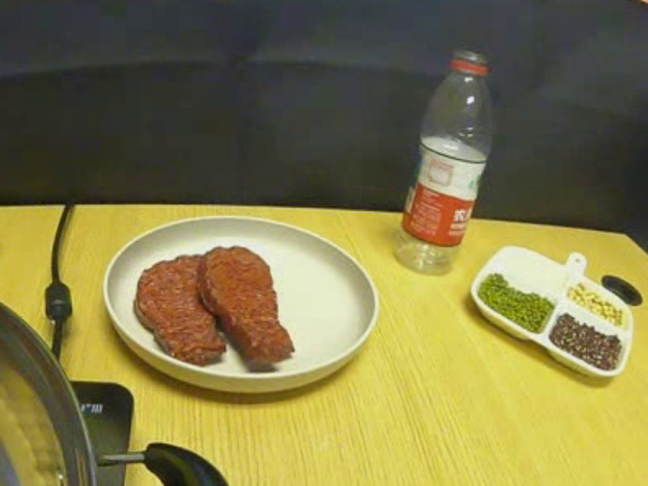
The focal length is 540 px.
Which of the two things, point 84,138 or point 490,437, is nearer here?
point 490,437

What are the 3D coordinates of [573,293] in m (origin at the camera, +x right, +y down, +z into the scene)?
(0.260, 0.044, 0.489)

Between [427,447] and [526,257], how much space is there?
0.961ft

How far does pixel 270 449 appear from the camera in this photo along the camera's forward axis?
0.948 ft

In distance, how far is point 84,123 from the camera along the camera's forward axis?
477mm

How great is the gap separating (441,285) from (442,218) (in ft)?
0.227

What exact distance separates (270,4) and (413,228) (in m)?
0.277

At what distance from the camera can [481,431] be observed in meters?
0.332

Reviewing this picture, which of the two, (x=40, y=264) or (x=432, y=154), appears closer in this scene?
(x=40, y=264)

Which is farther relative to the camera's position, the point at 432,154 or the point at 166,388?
the point at 432,154

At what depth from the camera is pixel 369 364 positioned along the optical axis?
37.5 cm

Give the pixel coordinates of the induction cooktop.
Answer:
(97,436)

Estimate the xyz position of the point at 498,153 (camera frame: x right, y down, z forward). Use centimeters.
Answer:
(21.6, -12.3, 60.0)

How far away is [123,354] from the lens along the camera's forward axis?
0.334 metres

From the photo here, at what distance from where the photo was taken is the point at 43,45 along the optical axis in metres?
0.426

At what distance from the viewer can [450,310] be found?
0.454 metres

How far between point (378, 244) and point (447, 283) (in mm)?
87

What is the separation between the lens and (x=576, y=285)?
50.7 cm
